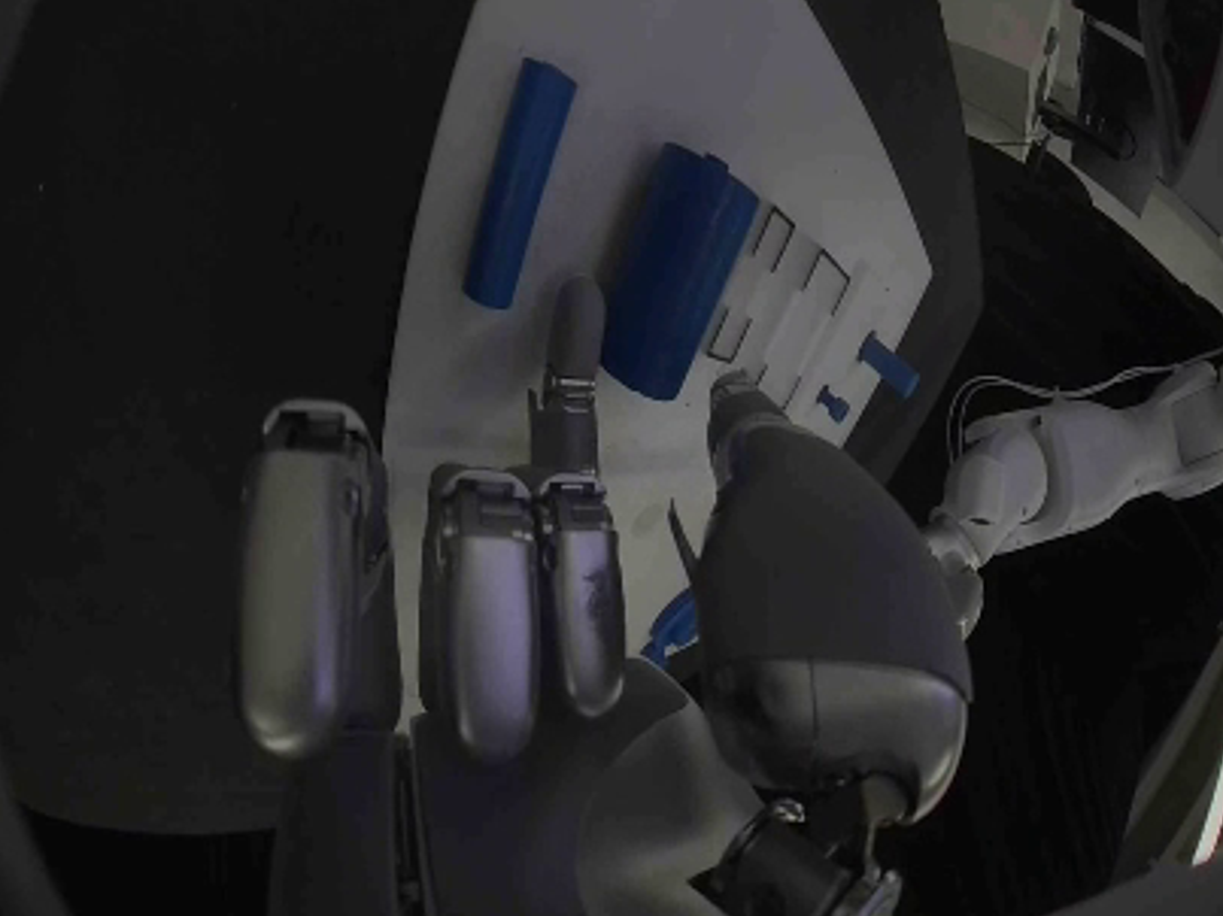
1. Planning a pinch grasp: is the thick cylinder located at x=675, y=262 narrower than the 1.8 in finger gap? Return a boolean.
True
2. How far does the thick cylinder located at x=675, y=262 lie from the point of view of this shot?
Around 11.1 cm
